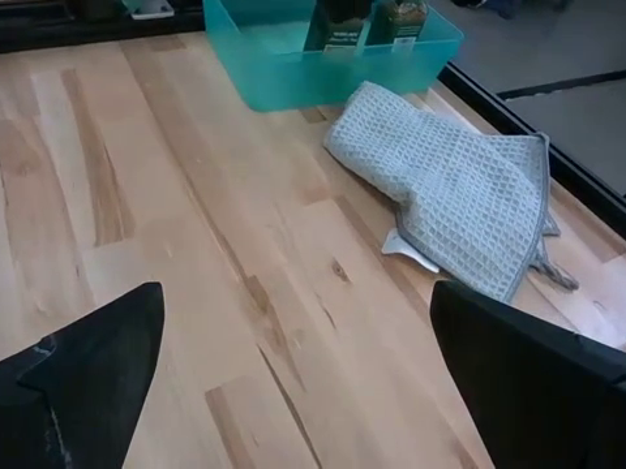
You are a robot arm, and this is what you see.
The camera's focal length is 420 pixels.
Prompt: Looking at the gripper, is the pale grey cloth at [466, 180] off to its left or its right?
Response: For the pale grey cloth, it's right.

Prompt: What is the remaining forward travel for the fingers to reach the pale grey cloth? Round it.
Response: About 11 in.

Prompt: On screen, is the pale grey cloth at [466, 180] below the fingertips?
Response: No.

